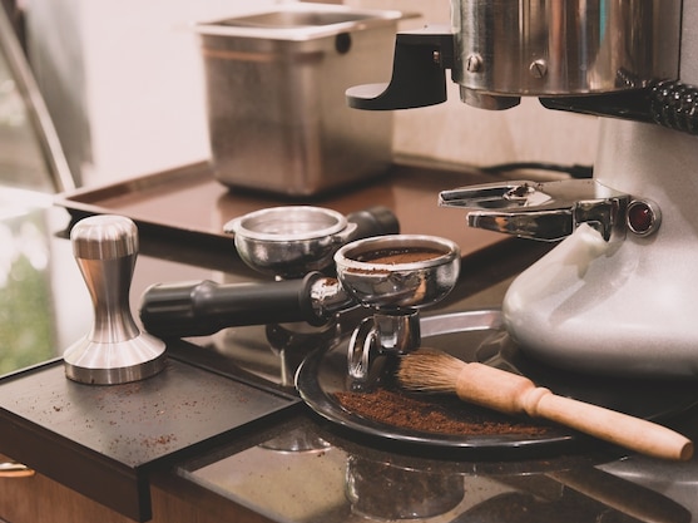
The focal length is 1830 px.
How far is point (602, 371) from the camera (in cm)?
101.5
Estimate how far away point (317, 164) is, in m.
1.40
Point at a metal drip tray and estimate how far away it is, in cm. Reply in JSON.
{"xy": [503, 355], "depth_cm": 106.8}
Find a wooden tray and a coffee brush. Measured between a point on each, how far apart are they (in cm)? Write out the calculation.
Wooden tray: pixel (222, 203), depth ~ 141.5 cm
Coffee brush: pixel (535, 401), depth ~ 95.9 cm
Difference across the image ~ 23.8 cm
Depth difference = 141.5 - 95.9 = 45.6 cm
Straight-line distance = sqrt(difference across the image**2 + depth difference**2) = sqrt(23.8**2 + 45.6**2) = 51.4 cm
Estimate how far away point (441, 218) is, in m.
1.34
